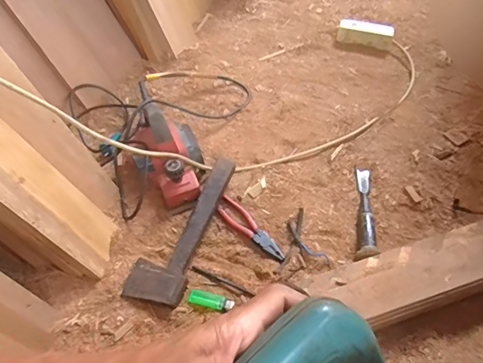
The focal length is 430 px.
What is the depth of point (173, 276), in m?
0.813
